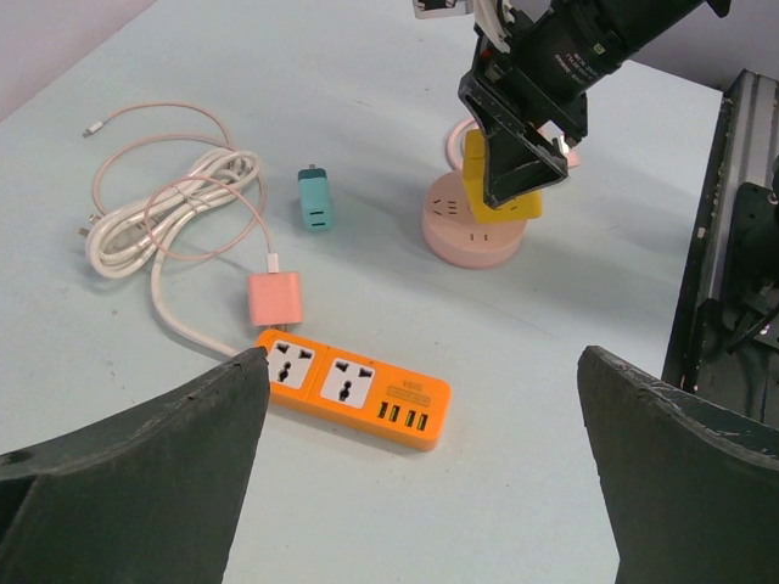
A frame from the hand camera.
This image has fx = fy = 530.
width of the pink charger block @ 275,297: 4.2 centimeters.
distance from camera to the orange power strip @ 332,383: 40.1 centimeters.
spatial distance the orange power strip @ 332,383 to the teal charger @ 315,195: 17.9 centimeters.
